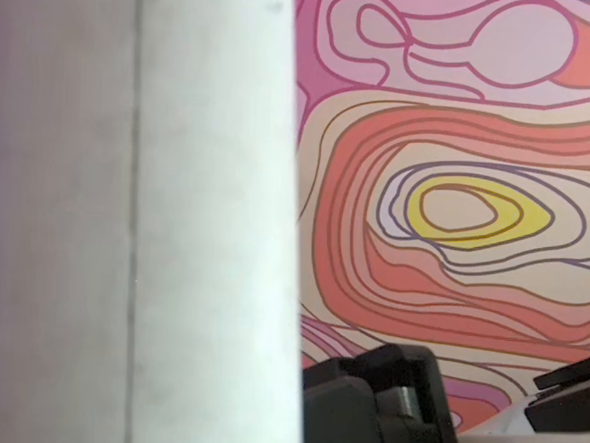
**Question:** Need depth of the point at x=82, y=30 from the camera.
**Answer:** It's 6.3 cm away.

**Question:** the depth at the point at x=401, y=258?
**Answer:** Roughly 80.3 cm from the viewpoint.

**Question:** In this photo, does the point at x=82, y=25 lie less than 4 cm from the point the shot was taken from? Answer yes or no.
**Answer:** No

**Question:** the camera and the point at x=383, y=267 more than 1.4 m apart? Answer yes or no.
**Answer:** No

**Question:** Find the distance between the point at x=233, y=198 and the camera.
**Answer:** Its depth is about 6.8 cm.

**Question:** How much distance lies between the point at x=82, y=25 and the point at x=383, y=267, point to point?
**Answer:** It comes to 76.0 cm.

